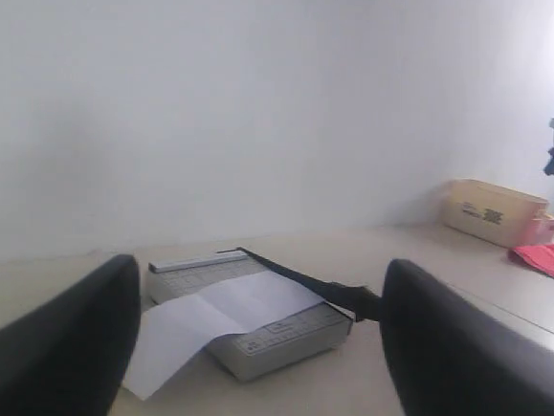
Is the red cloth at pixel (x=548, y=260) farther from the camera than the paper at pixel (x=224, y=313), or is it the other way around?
red cloth
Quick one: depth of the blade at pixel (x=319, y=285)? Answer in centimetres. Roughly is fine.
67
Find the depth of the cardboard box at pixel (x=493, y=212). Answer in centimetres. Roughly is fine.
132
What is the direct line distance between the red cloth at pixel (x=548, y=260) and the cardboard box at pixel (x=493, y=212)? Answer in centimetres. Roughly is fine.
18
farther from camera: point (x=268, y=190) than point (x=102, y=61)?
Yes
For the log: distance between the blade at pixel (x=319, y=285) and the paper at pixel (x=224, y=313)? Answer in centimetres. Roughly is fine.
16
